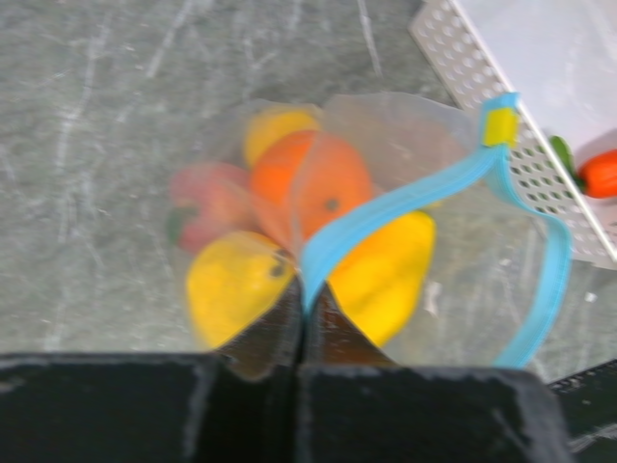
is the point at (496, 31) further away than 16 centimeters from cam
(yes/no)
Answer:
Yes
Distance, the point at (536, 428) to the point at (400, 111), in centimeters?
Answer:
About 36.8 centimeters
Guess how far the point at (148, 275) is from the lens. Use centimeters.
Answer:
About 34.7 centimeters
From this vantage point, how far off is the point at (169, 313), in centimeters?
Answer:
About 35.0 centimeters
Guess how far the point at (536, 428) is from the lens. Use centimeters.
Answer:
About 3.0 centimeters
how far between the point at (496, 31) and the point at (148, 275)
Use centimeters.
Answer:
About 38.8 centimeters
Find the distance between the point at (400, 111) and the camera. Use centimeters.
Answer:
About 37.0 centimeters
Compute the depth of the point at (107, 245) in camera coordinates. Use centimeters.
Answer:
About 34.2 centimeters
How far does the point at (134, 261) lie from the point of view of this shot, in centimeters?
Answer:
About 34.5 centimeters
